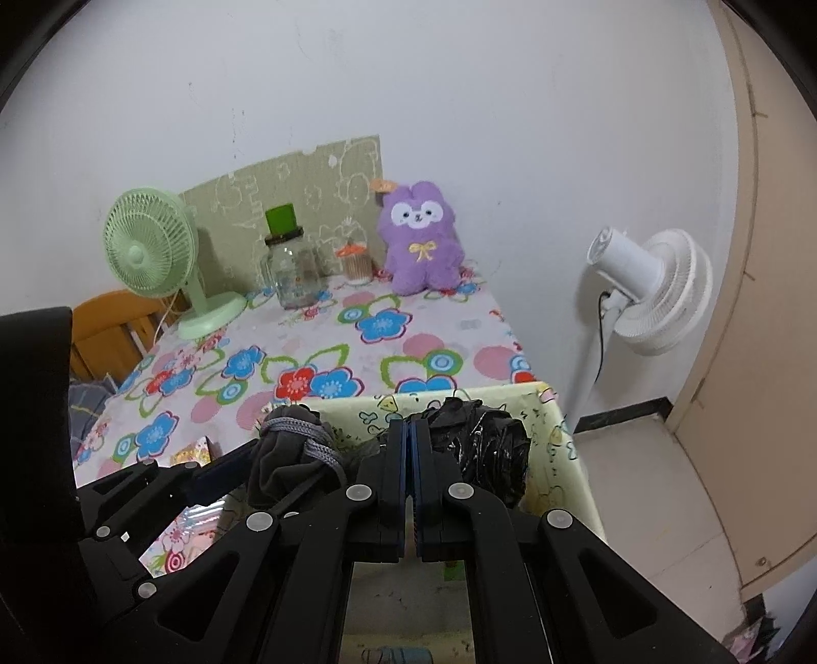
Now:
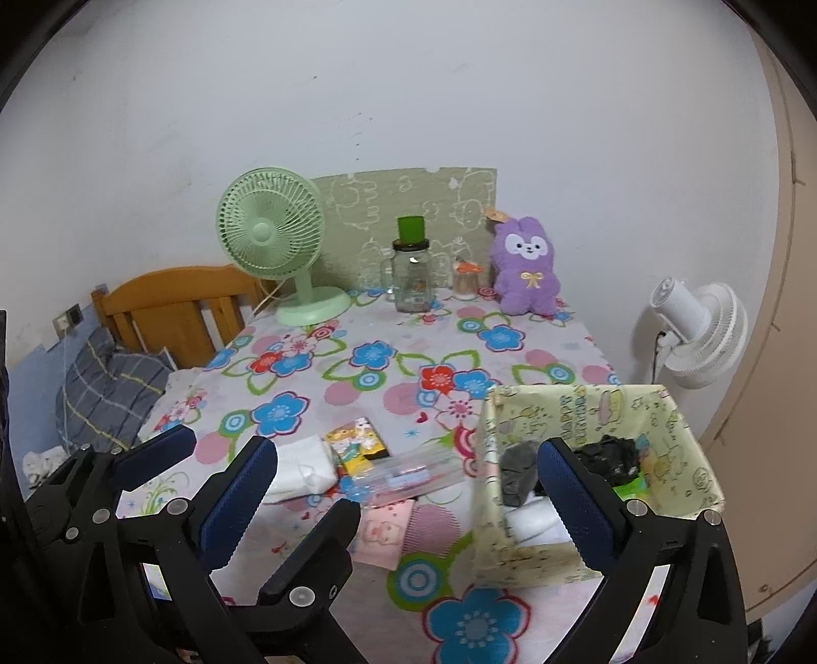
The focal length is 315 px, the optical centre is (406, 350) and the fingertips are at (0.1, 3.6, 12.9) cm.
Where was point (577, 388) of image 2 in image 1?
[382, 401]
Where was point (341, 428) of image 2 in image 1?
[184, 449]
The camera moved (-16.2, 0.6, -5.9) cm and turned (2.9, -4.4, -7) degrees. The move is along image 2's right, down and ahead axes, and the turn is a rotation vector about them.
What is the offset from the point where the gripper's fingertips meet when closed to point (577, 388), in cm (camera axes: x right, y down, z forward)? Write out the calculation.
Match in image 1: (382, 401)
Lens distortion: too large to triangulate
Depth ≈ 25.6 cm
Right of the camera ≈ 15.6 cm
Down from the camera ≈ 3.5 cm
From the fingertips = (right, down, depth) - fingertips = (15.6, 3.5, 25.6) - (0.1, 3.6, 12.9) = (15.5, -0.1, 12.7) cm
Between the fingers? no
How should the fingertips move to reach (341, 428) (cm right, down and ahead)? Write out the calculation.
Match in image 1: (184, 449)
Lens distortion: too large to triangulate
Depth ≈ 34.4 cm
Right of the camera ≈ -7.3 cm
Down from the camera ≈ 8.8 cm
From the fingertips = (right, down, depth) - fingertips = (-7.3, 8.8, 34.4) - (0.1, 3.6, 12.9) = (-7.4, 5.2, 21.5) cm
Between the fingers? no
